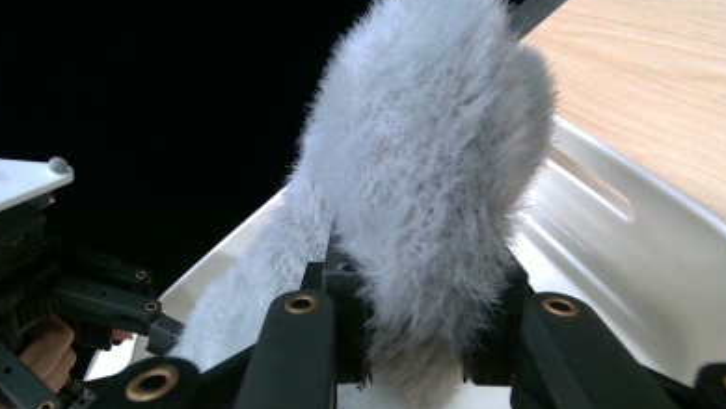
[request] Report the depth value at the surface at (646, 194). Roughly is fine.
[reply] 15 cm
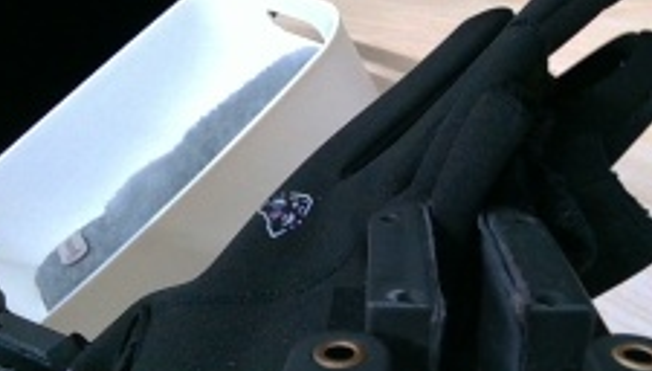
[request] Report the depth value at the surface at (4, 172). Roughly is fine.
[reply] 46 cm
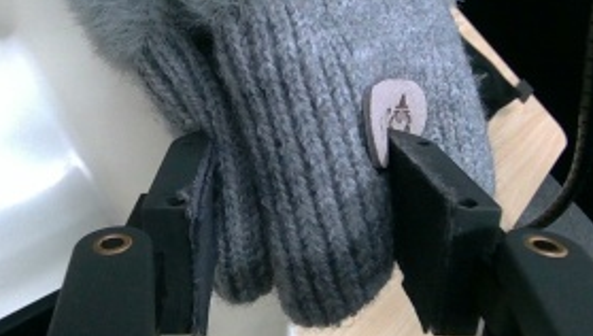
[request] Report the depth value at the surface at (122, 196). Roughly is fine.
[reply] 27 cm
